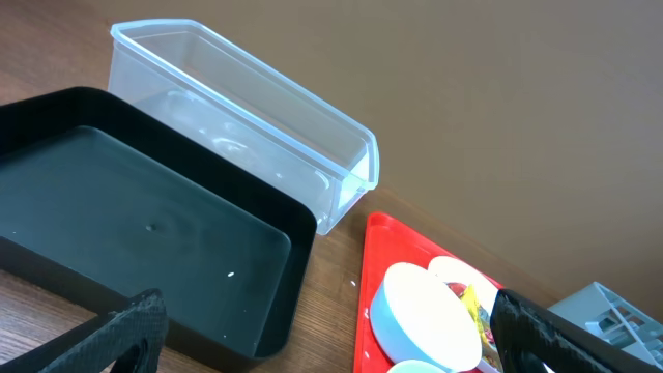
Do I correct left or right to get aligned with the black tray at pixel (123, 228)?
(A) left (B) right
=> (A)
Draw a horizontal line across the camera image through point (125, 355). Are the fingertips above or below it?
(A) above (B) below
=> (A)
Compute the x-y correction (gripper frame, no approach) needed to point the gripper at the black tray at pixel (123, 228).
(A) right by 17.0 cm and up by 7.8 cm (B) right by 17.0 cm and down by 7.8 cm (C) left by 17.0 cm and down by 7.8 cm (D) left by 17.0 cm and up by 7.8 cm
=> (C)
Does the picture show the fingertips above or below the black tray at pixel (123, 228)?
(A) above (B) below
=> (B)
